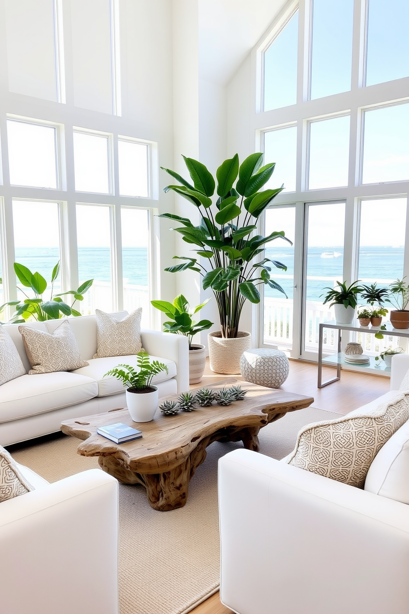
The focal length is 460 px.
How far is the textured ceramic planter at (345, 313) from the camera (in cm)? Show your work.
Edges: (334, 313), (354, 313)
Real size ≈ 20.8 cm
Apparent size = 354 − 334 = 20 px
Depth = focal length × real size ÷ apparent size = 460 × 20.8 ÷ 20 = 478.4 cm
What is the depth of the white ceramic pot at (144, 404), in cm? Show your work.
Edges: (143, 389), (143, 422)
Real size ≈ 18.8 cm
Apparent size = 422 − 389 = 33 px
Depth = focal length × real size ÷ apparent size = 460 × 18.8 ÷ 33 = 262.1 cm
